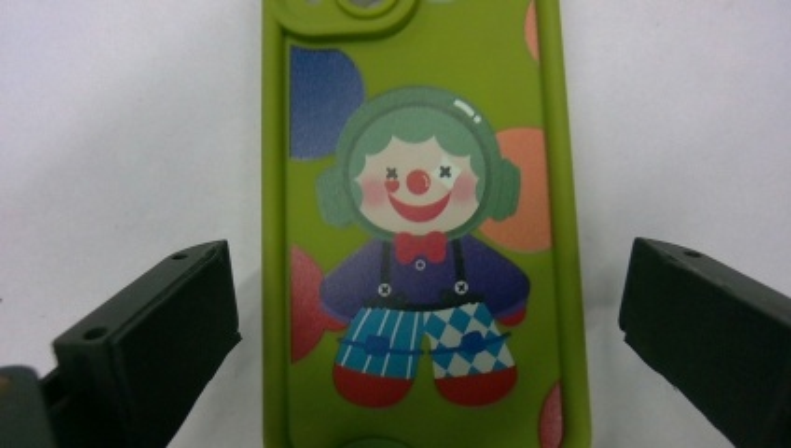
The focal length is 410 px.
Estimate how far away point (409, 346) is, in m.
0.10
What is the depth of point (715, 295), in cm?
6.5
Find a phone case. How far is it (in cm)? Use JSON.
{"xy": [424, 336], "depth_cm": 10.1}
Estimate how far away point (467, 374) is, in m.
0.10
